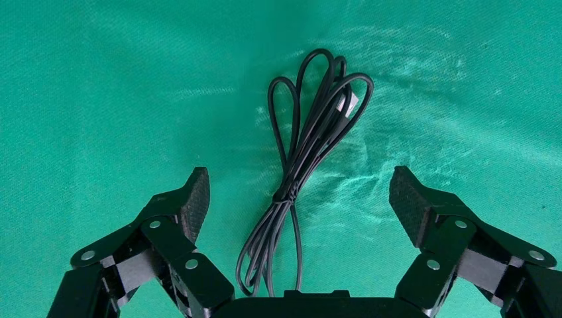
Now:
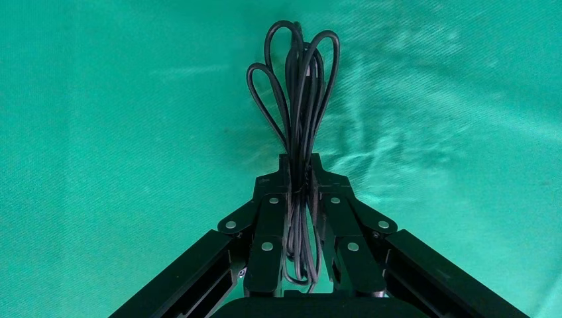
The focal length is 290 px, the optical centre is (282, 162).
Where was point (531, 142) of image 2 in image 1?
[532, 167]
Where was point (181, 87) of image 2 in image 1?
[189, 108]
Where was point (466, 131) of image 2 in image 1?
[469, 156]
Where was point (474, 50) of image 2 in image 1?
[481, 78]
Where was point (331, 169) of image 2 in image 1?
[335, 190]
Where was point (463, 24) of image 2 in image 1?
[471, 52]
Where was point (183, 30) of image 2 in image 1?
[193, 53]
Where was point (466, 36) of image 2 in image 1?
[473, 64]
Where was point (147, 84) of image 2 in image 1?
[155, 104]
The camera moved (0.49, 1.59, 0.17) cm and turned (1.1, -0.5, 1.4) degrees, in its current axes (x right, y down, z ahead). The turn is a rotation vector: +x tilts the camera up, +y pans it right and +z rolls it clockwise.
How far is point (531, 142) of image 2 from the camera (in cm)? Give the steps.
Same point in image 1: (532, 167)
Lens distortion: small
Without the rotation = (532, 167) rotated by (-1.1, 0.5, -1.4) degrees = (537, 166)
Parallax in y = 166 − 142 = 24 px
Pixels from centre = 166 − 162 = 4 px
Depth = (focal length × move down − pixels from centre × move ahead) ÷ parallax = (290 × 1.59 − 4 × 0.17) ÷ 24 = (461.1 − 0.68) ÷ 24 = 460.42 ÷ 24 = 19.2 cm
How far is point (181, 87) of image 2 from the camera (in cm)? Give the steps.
Same point in image 1: (189, 108)
Lens distortion: small
Without the rotation = (189, 108) rotated by (-1.1, 0.5, -1.4) degrees = (191, 116)
Parallax in y = 116 − 87 = 29 px
Pixels from centre = 116 − 162 = -46 px
Depth = (focal length × move down − pixels from centre × move ahead) ÷ parallax = (290 × 1.59 − (-46) × 0.17) ÷ 29 = (461.1 − (-7.82)) ÷ 29 = 468.92 ÷ 29 = 16.2 cm
